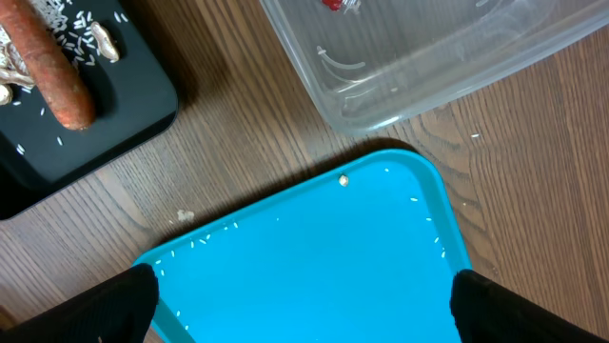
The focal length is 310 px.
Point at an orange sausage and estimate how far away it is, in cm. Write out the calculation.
Location: (53, 74)
Edges: (30, 72), (61, 53)
Size in pixels = sqrt((61 - 30)^2 + (72 - 53)^2) = 36 px
True size: about 2.4 cm
Distance = focal length * true size / size in pixels = 310 * 2.4 / 36 = 20.7 cm
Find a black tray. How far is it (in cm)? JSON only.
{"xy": [129, 86], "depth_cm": 23.9}
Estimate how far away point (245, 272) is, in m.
0.297
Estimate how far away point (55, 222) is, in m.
0.277
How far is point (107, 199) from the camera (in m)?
0.271
